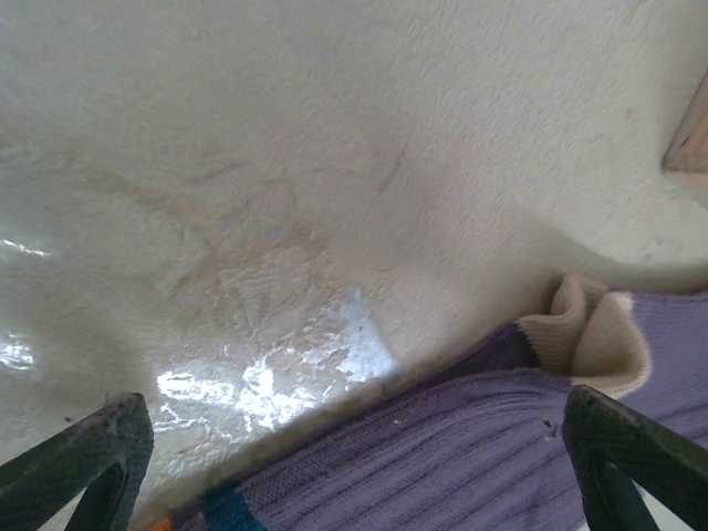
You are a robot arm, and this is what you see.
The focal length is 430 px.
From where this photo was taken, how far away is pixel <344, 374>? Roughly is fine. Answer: Roughly 0.12 metres
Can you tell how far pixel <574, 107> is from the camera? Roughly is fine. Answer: Roughly 0.13 metres
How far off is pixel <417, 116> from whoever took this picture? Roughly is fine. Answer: Roughly 0.11 metres
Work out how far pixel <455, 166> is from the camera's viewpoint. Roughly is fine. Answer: Roughly 0.12 metres
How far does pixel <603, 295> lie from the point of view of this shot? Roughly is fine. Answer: Roughly 0.14 metres
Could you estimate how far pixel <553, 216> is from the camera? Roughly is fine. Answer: Roughly 0.14 metres
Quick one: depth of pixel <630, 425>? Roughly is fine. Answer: Roughly 0.07 metres
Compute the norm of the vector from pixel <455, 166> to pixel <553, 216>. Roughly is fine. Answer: Roughly 0.04 metres
